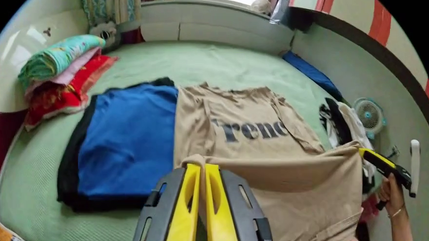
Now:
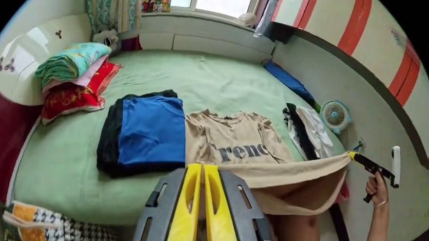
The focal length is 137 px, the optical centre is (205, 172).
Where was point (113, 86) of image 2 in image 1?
[102, 81]
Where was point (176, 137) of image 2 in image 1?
[164, 148]
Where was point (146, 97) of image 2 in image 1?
[129, 89]
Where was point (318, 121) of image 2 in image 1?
[359, 124]
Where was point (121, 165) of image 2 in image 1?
[83, 195]
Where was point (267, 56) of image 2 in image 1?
[286, 47]
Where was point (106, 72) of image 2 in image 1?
[96, 66]
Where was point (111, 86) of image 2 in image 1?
[100, 81]
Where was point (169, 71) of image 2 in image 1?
[172, 60]
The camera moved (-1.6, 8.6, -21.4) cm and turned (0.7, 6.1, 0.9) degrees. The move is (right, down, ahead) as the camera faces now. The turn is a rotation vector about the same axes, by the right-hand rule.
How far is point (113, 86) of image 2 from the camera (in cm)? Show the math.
In image 1: (102, 81)
Lens distortion: too large to triangulate
Estimated depth ≈ 68.5 cm
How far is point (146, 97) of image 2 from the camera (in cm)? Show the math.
In image 1: (129, 89)
Lens distortion: too large to triangulate
Estimated depth ≈ 55.4 cm
